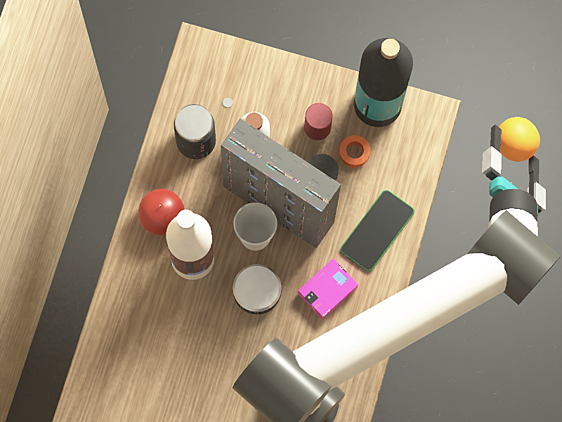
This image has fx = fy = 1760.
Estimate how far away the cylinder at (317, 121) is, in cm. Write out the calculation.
True size: about 4.6 cm
Edges: (305, 120), (331, 123)
Size in the image = sqrt((331 - 305)^2 + (123 - 120)^2) = 26 px
Depth = focal length * true size / size in the image = 1760 * 4.6 / 26 = 311.4 cm
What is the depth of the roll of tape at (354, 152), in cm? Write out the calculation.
True size: about 5.8 cm
Edges: (354, 135), (354, 167)
Size in the image = 167 - 135 = 32 px
Depth = focal length * true size / size in the image = 1760 * 5.8 / 32 = 319.0 cm
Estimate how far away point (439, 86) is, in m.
4.015
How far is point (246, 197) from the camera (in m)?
3.111
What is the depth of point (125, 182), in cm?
395.1
